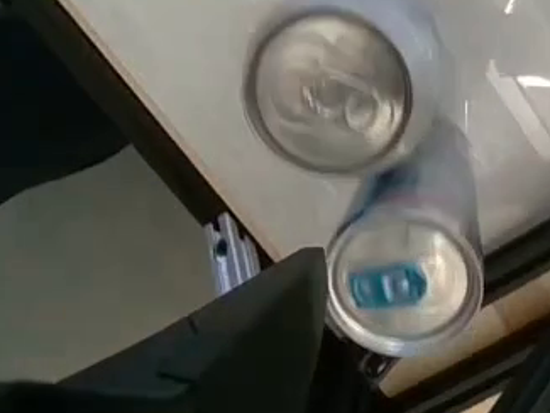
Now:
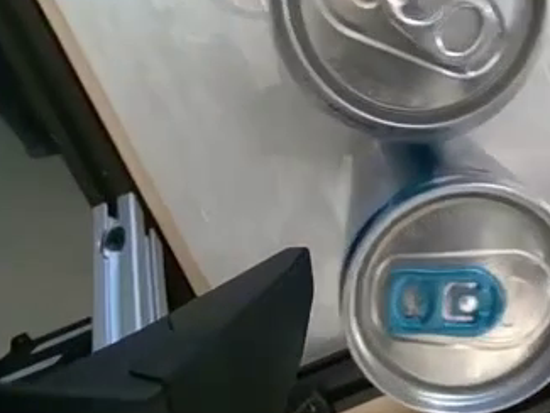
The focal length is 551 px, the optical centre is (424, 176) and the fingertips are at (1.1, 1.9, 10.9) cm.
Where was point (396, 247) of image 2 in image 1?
[351, 259]
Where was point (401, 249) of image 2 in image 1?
[354, 260]
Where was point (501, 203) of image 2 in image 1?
[415, 225]
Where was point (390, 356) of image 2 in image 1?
[365, 320]
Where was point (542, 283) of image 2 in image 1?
[452, 271]
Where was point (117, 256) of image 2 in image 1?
[225, 260]
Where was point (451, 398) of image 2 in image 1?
[410, 343]
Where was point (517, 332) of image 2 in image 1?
[442, 304]
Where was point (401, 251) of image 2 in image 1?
[354, 261]
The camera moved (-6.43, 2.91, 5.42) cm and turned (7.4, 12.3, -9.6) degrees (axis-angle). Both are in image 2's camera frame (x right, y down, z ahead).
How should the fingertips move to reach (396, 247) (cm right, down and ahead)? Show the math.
In image 1: (351, 259)
Lens distortion: small
With the camera's turn undone = (351, 259) rotated by (-7.4, -12.3, 9.6) degrees = (201, 315)
Disparity in x = 201 - 396 = -195 px
Pixels from centre = 201 - 424 = -223 px
Depth = (focal length · move right - pixels from centre · move ahead) / disparity = (551 · (-6.43) - (-223) · 5.42) / (-195) = (-3542.93 - (-1208.66)) / (-195) = -2334.27 / (-195) = 12.0 cm
Right of the camera = (x - centre x) · depth / focal length = (396 - 424) · 12.0 / 551 = -0.6 cm
Down from the camera = (y - centre y) · depth / focal length = (247 - 176) · 12.0 / 551 = 1.5 cm
Offset = (right, down, depth) - fingertips = (-0.6, 1.5, 12.0) - (1.1, 1.9, 10.9) = (-1.7, -0.4, 1.1) cm
Between the fingers? maybe
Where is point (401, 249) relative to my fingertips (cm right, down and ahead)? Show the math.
In image 1: (354, 260)
Lens distortion: small
With the camera's turn undone = (354, 260) rotated by (-7.4, -12.3, 9.6) degrees = (204, 317)
Disparity in x = 204 - 401 = -197 px
Pixels from centre = 204 - 424 = -220 px
Depth = (focal length · move right - pixels from centre · move ahead) / disparity = (551 · (-6.43) - (-220) · 5.42) / (-197) = (-3542.93 - (-1192.4)) / (-197) = -2350.53 / (-197) = 11.9 cm
Right of the camera = (x - centre x) · depth / focal length = (401 - 424) · 11.9 / 551 = -0.5 cm
Down from the camera = (y - centre y) · depth / focal length = (249 - 176) · 11.9 / 551 = 1.6 cm
Offset = (right, down, depth) - fingertips = (-0.5, 1.6, 11.9) - (1.1, 1.9, 10.9) = (-1.6, -0.3, 1.0) cm
Between the fingers? maybe
